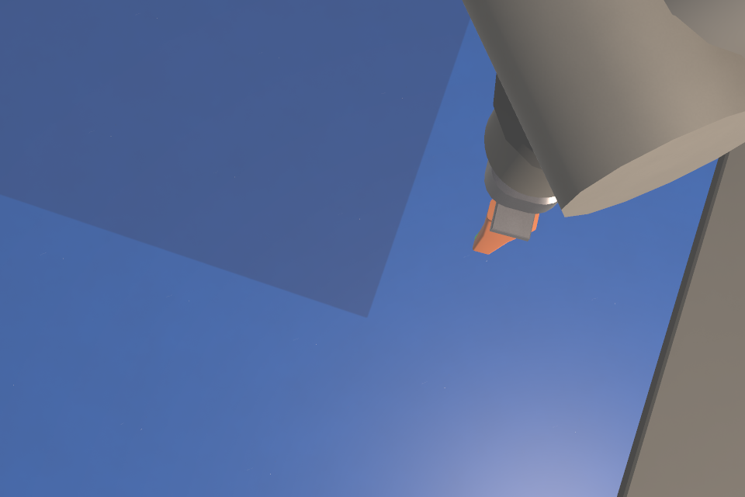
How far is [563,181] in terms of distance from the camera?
586 millimetres

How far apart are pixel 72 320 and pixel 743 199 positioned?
0.86 m

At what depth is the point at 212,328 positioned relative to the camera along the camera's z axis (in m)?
1.59

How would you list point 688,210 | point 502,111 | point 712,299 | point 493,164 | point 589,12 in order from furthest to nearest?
point 688,210, point 712,299, point 493,164, point 502,111, point 589,12

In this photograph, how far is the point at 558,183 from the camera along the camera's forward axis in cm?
59.1

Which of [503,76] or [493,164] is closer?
[503,76]

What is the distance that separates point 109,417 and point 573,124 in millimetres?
1096

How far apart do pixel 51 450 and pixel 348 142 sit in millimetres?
483

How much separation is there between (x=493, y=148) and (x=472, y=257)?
0.89 meters

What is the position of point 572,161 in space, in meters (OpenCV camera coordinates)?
(0.082, -0.035, 0.575)

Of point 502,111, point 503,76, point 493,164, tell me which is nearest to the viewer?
point 503,76

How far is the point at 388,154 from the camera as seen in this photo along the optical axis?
163.5 cm

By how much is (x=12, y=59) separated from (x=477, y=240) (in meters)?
0.98

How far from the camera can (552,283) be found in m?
1.60

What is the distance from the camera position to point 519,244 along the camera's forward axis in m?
1.61

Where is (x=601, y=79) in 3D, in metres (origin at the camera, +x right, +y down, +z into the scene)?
(0.091, -0.067, 0.562)

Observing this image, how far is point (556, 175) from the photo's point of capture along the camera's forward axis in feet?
1.93

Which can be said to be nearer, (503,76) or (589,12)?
(589,12)

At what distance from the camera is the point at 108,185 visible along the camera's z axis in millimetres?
1627

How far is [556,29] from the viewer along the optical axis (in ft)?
1.87

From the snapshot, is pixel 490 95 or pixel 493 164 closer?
pixel 493 164

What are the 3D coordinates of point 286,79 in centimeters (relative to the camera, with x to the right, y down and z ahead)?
(-10.1, -19.8, 165.3)

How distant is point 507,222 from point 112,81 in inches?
38.60
